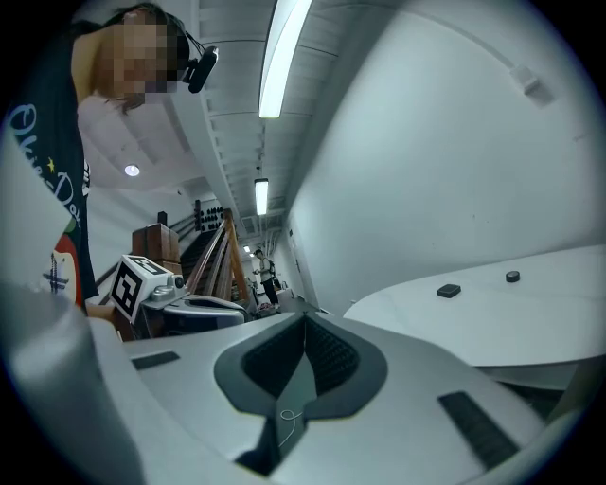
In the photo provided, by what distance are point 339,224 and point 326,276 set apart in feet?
3.107

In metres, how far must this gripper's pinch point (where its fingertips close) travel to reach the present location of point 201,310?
0.128

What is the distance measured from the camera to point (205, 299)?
0.192 m

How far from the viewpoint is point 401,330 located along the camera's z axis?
0.322 m

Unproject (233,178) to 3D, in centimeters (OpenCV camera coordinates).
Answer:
(-125.9, -106.7, 219.2)

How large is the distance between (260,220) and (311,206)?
2122 millimetres

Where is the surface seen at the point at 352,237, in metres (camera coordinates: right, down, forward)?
(0.434, -0.033, 1.324)

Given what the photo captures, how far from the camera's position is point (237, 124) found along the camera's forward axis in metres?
1.277

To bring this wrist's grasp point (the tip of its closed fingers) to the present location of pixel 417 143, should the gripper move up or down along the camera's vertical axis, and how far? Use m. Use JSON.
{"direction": "up", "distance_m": 0.567}

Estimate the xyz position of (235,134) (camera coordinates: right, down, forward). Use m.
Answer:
(-0.871, -1.289, 1.407)

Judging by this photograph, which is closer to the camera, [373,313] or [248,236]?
[373,313]

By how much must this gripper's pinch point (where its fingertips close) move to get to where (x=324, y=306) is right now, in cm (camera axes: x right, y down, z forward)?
(32.6, 115.1, 237.9)

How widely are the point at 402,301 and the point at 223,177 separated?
2.360 meters

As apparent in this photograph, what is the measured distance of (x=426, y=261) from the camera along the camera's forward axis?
2.216 ft

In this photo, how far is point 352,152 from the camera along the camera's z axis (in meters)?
1.039

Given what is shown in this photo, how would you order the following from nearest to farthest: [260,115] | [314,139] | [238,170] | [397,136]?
[397,136] → [260,115] → [314,139] → [238,170]

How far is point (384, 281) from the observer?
1.029 meters

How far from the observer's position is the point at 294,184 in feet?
8.329

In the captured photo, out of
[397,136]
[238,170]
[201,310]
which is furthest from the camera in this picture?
[238,170]

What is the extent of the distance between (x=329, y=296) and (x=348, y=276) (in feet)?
2.654

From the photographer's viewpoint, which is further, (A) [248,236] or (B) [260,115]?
(A) [248,236]

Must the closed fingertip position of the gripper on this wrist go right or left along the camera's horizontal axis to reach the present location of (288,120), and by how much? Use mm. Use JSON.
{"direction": "left", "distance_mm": 216}

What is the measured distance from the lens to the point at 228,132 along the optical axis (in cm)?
133.1

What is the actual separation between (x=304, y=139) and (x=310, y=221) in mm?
1208

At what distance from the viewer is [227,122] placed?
120.3 centimetres

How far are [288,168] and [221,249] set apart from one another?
1732 millimetres

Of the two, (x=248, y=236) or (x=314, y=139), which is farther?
(x=248, y=236)
